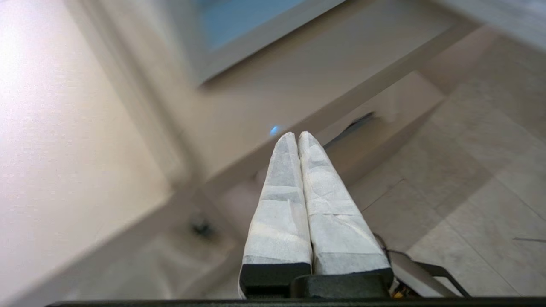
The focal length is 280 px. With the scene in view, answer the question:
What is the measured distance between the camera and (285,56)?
399mm

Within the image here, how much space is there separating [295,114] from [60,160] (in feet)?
0.97

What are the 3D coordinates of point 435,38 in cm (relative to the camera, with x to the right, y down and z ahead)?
(24.4, -17.8, 41.7)

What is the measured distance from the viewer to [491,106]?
1.41 meters

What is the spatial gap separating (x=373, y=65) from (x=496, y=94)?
1.47 meters

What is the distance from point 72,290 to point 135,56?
0.33m

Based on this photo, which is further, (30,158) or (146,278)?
(146,278)

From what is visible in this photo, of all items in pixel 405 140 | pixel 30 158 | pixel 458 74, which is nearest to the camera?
pixel 30 158

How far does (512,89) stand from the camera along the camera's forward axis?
144.4cm

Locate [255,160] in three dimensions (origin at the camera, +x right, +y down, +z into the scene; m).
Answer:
(-0.024, 0.005, 0.363)

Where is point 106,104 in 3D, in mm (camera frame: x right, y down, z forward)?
(-226, -70, 371)

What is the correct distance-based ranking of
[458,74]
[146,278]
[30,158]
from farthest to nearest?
[458,74] > [146,278] > [30,158]

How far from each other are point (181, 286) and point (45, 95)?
1.753 ft

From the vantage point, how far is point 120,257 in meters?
0.35

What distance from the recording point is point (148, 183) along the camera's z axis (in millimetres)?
316

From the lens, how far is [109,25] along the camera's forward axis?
433mm

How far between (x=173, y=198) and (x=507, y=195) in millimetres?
1483

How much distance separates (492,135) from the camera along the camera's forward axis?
1342mm

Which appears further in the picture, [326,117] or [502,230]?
[502,230]

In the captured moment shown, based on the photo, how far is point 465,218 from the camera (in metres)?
1.19

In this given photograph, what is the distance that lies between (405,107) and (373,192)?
43.6 cm

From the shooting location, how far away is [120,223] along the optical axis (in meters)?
0.30

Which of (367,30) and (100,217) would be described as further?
(367,30)
